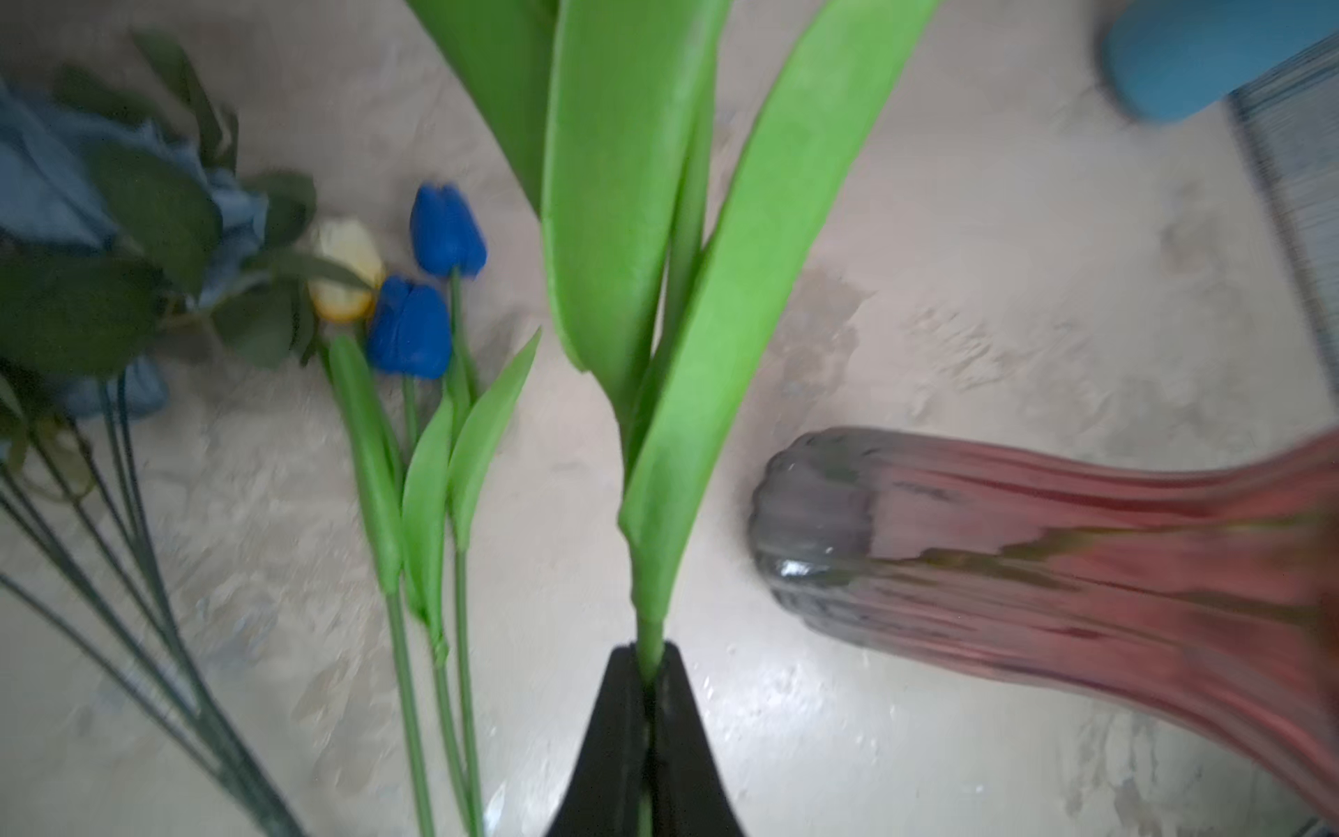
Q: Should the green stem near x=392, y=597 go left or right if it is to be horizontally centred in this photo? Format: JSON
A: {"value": "right"}
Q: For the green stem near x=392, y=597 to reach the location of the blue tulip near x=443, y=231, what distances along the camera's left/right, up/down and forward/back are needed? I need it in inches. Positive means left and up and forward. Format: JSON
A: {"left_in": -0.9, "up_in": 6.4, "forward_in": 0.1}
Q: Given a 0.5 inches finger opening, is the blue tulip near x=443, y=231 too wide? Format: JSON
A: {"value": true}
